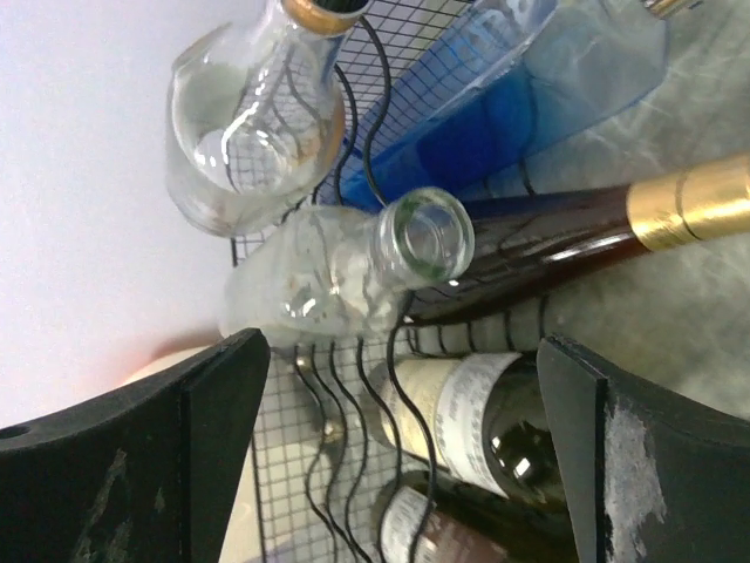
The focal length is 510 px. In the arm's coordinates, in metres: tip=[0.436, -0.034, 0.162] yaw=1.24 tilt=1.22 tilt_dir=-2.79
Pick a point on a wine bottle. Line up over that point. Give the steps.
Wine bottle: pixel (553, 237)
Where the gripper would land: (705, 312)
Error right in the picture ≈ -0.039 m
Error up in the picture ≈ 0.033 m
Picture right, in the arm's axes = (cos(yaw), sin(yaw)) = (cos(1.24), sin(1.24)) = (0.325, 0.946)
Picture up, in the arm's axes = (-sin(yaw), cos(yaw)) = (-0.946, 0.325)
Move = error right * picture right + error up * picture up = -0.039 * (0.325, 0.946) + 0.033 * (-0.946, 0.325) = (-0.044, -0.026) m
New position = tip + move = (0.436, -0.034) + (-0.044, -0.026) = (0.392, -0.060) m
Length of the move = sqrt((-0.044)^2 + (-0.026)^2) = 0.051 m
Lined up before moving (within 0.02 m)? 0.051 >= 0.02, so no
